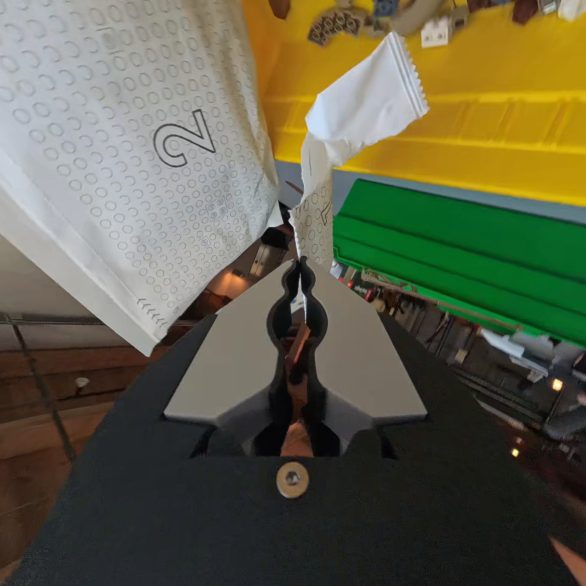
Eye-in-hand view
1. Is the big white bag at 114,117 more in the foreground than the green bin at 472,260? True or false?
true
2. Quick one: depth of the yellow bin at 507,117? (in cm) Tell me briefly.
15.3 cm or so.
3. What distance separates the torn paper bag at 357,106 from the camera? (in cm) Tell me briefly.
The torn paper bag at 357,106 sits about 13.5 cm away.
